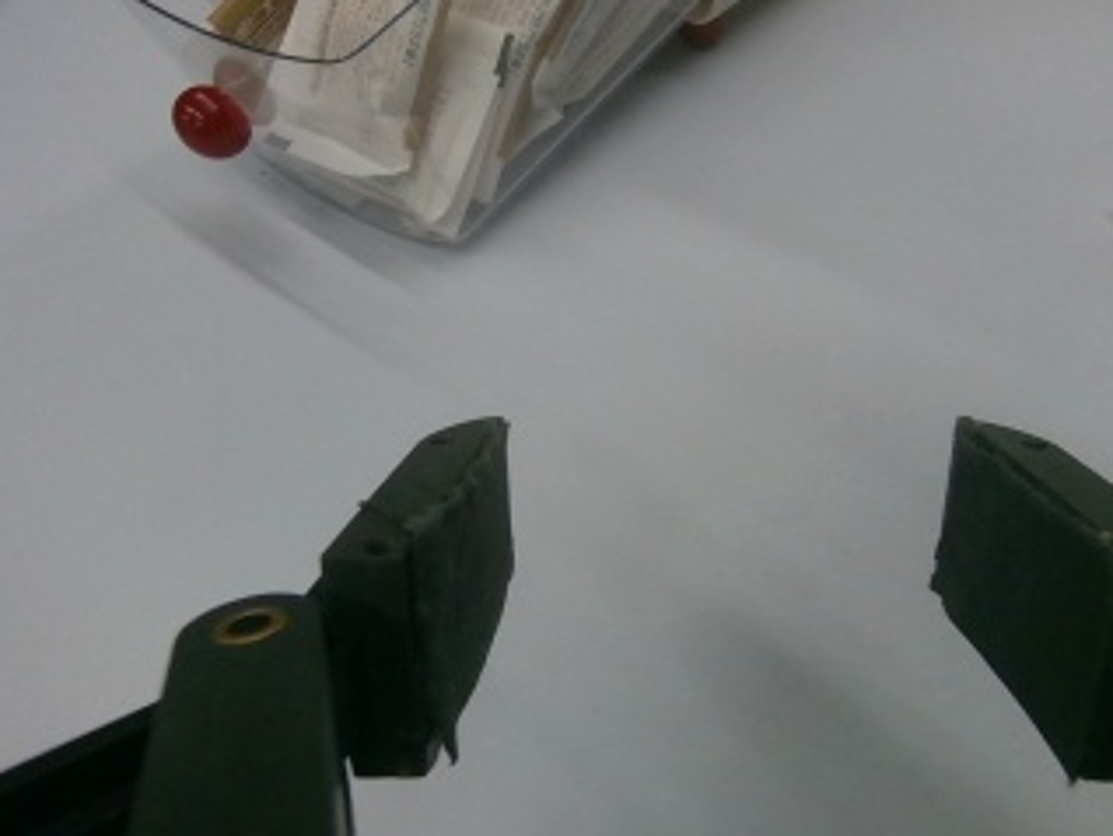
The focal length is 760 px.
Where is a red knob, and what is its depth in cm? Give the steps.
Position in the image: (211, 124)
Endpoints: (188, 146), (232, 101)
Span in pixels = √((232 - 188)² + (146 - 101)²) = 63 px
True span ≈ 1.5 cm
Distance = focal length × true span / span in pixels = 760 × 1.5 / 63 = 18.1 cm
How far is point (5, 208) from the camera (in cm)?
22.4
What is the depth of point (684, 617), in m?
0.144
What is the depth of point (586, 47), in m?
0.197
